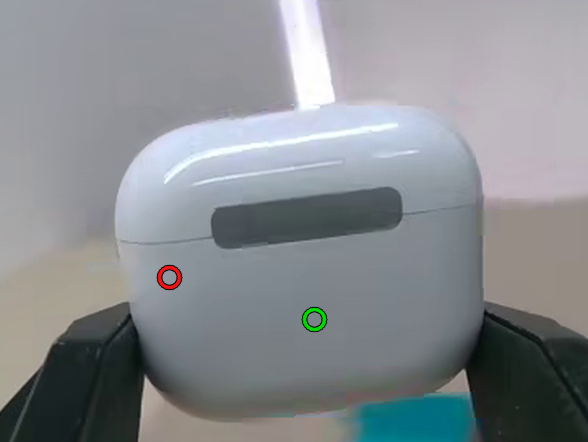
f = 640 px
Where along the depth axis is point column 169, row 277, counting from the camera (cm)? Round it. Roughly 8cm.
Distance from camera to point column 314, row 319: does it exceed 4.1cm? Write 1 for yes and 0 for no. 1
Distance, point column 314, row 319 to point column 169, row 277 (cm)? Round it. I get 2cm.
